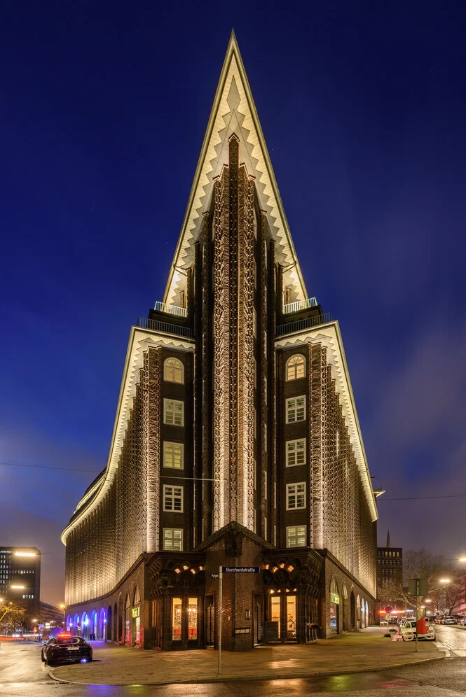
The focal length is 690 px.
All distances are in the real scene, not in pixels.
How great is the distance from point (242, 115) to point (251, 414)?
21309 millimetres

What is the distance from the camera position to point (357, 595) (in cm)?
6725

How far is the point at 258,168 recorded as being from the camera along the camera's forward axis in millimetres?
52813

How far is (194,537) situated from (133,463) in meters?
11.4

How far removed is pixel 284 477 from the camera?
4841cm

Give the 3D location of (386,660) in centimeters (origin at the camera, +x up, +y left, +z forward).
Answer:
(-1192, -585, 2647)

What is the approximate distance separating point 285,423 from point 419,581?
796 inches

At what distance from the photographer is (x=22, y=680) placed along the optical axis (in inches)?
966

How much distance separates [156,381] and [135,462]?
8.83 m

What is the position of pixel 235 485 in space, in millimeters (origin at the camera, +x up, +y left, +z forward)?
(-8728, -134, 44250)

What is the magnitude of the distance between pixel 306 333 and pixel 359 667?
93.2 feet

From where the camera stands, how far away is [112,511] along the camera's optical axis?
2712 inches

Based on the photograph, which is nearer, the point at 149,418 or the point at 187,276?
the point at 149,418

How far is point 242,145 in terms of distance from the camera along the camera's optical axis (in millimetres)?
51375

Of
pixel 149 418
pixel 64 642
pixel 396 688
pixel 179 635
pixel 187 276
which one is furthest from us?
pixel 187 276

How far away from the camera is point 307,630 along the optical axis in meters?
40.9

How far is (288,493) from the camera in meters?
48.0

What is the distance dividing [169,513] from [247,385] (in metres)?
10.1

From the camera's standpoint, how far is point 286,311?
188 feet

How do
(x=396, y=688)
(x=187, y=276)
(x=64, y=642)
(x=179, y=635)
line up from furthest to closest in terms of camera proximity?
(x=187, y=276)
(x=179, y=635)
(x=64, y=642)
(x=396, y=688)

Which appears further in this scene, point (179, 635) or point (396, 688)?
point (179, 635)

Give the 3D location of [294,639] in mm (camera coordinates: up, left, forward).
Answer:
(-17278, -3659, 41219)
